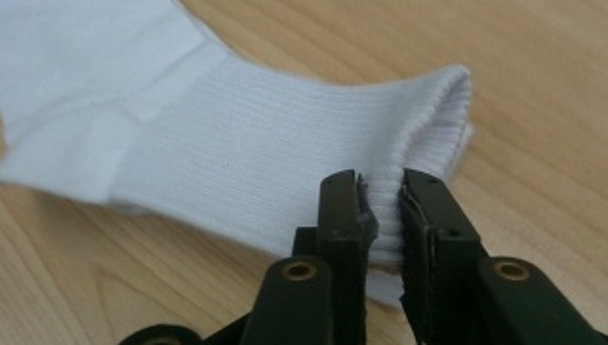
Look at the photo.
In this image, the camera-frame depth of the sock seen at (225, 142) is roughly 16cm.
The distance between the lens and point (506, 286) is 6cm.
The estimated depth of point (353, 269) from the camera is 7cm.
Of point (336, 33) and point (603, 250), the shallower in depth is point (603, 250).
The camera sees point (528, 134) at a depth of 15cm.
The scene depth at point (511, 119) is 15cm.
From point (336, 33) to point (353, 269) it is 13cm.
